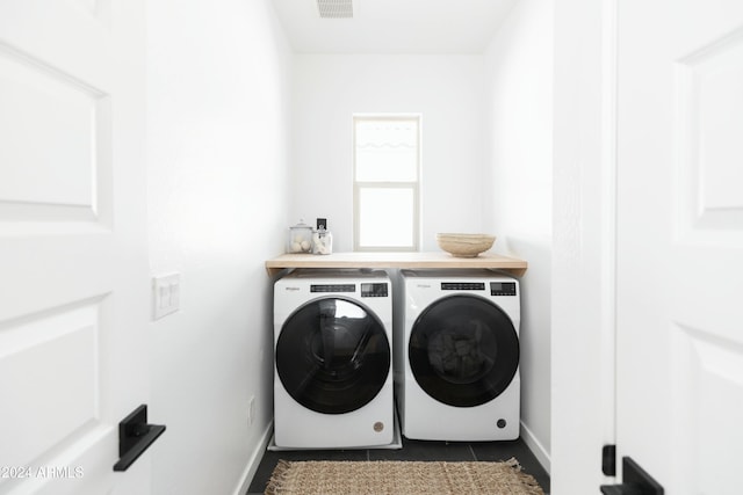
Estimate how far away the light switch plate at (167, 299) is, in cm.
104.2
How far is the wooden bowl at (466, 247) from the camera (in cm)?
235.0
